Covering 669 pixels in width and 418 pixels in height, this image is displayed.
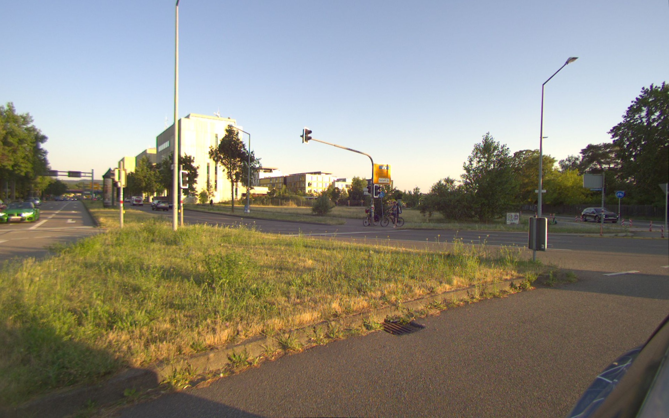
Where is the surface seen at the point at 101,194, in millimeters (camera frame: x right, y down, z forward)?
(-29998, -1347, 45452)

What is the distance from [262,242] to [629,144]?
6918 centimetres

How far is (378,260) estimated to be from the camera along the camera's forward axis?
778cm

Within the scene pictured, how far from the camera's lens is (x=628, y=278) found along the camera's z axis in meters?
7.19

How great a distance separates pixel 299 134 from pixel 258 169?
22877 millimetres

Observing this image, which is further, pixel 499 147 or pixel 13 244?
pixel 499 147

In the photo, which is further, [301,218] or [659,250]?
[301,218]

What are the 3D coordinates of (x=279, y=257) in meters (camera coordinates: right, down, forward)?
(-1.19, 1.20, 8.21)

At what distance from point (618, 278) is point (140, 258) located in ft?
33.1

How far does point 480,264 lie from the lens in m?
7.39

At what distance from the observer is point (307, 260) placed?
304 inches

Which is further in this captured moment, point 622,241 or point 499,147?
point 499,147

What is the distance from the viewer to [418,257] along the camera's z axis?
793 cm

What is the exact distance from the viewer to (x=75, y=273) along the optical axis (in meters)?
5.95

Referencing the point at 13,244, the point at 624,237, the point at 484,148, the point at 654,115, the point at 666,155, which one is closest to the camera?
the point at 13,244

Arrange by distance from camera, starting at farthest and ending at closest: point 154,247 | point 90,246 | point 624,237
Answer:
point 624,237 > point 154,247 > point 90,246

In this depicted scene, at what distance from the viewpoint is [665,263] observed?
30.8ft

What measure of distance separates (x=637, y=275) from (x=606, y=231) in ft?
60.4

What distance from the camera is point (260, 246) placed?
9820 millimetres

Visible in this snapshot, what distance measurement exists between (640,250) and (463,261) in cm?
954

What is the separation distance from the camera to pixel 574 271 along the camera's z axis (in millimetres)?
7578

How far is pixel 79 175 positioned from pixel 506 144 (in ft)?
262

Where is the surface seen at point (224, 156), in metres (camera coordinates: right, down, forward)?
(-13.32, -5.86, 43.57)
